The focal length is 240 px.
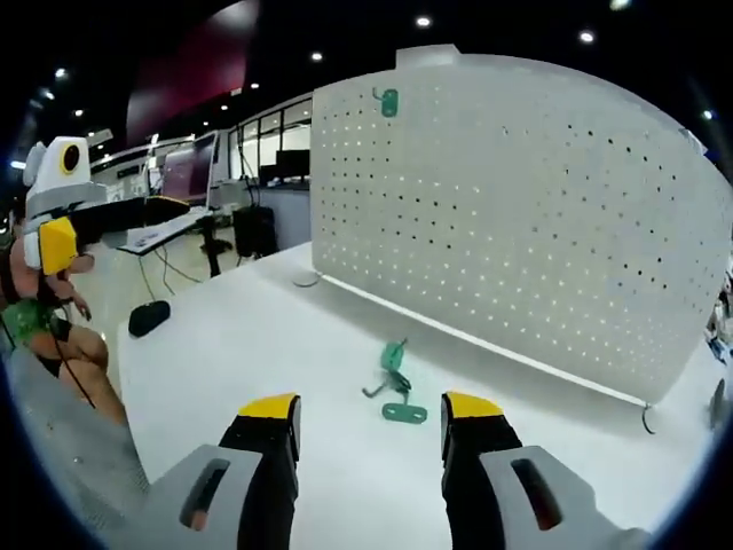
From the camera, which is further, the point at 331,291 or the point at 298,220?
the point at 298,220

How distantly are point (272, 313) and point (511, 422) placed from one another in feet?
1.215

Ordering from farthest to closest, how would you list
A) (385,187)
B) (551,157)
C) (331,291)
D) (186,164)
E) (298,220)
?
(298,220) → (186,164) → (331,291) → (385,187) → (551,157)

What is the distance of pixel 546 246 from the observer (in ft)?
0.720

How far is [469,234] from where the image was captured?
0.276 metres

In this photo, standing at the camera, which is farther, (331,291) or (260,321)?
(331,291)

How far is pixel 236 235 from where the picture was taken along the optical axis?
2448mm

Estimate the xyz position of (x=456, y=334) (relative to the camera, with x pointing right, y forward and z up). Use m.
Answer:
(0.127, 0.339, -0.075)

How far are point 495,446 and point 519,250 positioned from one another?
0.246 m

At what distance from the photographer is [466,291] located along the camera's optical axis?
305 mm

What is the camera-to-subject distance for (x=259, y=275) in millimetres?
484

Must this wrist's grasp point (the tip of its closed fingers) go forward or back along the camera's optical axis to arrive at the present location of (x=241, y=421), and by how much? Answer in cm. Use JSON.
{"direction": "back", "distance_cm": 5.9}

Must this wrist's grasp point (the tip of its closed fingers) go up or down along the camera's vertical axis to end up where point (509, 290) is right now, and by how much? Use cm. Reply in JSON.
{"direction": "up", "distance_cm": 4.7}

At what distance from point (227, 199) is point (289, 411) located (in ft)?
16.107

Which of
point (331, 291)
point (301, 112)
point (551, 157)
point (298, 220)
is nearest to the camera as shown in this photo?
point (551, 157)

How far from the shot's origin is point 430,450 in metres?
0.182

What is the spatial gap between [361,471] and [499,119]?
14.93 inches

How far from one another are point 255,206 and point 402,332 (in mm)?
2571

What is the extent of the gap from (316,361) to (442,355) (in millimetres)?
163

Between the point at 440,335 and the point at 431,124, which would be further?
the point at 440,335

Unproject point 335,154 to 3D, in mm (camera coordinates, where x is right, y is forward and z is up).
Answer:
(-58, 352, 211)

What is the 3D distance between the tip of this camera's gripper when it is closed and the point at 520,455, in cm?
8.7

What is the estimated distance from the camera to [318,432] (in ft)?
0.648

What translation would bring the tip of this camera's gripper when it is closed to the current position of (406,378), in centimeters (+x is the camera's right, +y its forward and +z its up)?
(2.6, 11.3, -4.5)

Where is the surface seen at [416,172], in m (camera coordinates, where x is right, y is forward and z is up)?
(0.059, 0.287, 0.144)

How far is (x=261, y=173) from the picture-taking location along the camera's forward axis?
2.452 m

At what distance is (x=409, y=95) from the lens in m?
0.243
